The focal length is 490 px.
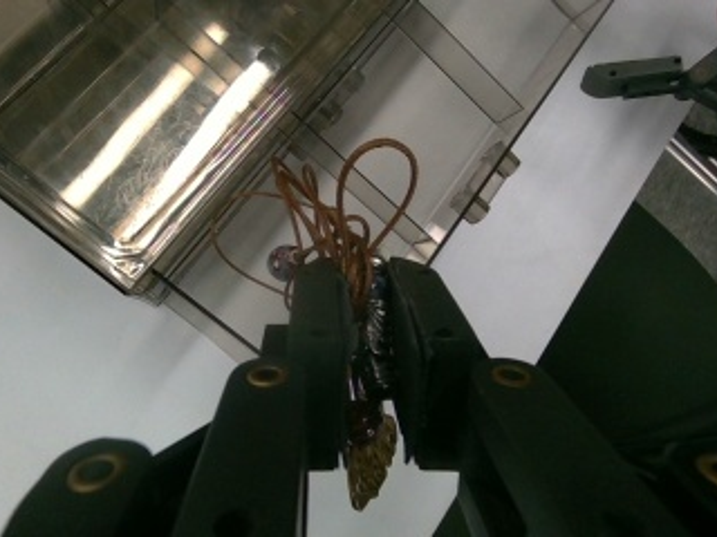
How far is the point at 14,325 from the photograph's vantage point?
8.13 inches

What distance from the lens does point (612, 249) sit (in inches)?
16.51

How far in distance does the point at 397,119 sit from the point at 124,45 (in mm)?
150

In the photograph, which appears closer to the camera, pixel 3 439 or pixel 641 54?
pixel 3 439

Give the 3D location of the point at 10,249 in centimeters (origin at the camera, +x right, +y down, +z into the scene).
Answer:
(-16.1, -0.9, 20.9)

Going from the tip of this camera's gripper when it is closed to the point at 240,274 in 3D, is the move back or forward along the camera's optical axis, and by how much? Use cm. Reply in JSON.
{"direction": "forward", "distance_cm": 13.1}

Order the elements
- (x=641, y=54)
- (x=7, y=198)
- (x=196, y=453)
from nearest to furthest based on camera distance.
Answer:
(x=196, y=453), (x=7, y=198), (x=641, y=54)

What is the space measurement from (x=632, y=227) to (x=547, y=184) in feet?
0.554

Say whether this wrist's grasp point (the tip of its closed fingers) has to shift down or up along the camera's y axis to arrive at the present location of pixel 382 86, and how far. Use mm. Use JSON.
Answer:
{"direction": "up", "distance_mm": 112}

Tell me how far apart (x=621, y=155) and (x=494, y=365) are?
314 millimetres

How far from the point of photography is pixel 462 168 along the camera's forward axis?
0.295 m

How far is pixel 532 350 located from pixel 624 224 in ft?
0.661

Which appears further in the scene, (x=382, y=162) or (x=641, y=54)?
(x=641, y=54)

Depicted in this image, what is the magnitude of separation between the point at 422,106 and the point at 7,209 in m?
0.226

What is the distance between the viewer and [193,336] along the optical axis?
23.3 cm

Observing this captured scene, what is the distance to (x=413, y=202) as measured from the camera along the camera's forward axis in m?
0.282

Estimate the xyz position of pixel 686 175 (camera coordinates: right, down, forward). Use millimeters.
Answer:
(834, -238, 1313)

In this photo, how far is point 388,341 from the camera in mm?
101

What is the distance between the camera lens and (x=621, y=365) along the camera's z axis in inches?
15.97

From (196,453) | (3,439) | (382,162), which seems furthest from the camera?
(382,162)

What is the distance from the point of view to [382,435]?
0.096m

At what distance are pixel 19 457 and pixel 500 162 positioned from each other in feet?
0.790

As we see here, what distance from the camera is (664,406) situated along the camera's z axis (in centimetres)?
41.4

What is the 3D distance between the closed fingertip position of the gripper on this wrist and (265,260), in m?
0.145

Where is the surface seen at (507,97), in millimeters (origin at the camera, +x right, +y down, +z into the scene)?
(60, -70, 203)

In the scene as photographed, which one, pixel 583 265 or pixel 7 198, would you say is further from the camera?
pixel 583 265

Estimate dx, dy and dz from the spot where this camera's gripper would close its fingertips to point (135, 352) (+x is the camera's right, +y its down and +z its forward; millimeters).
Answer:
(-107, 34, 110)
